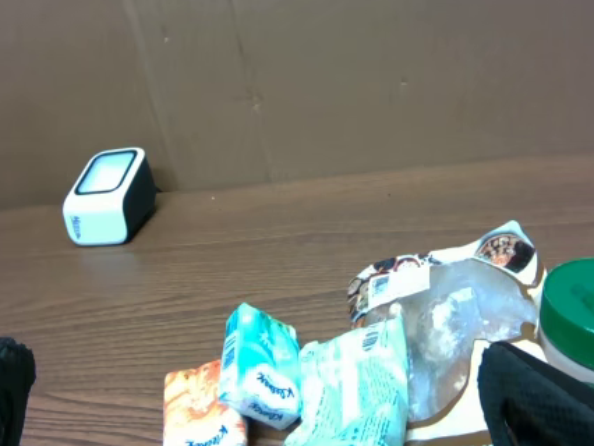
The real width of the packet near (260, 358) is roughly 0.05 metres.
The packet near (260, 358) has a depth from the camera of 0.30 metres.
